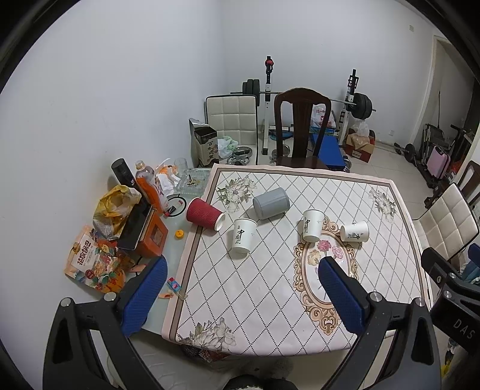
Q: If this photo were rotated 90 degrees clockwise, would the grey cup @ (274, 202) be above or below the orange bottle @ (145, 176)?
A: below
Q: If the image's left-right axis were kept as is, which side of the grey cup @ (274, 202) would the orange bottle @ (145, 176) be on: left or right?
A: left
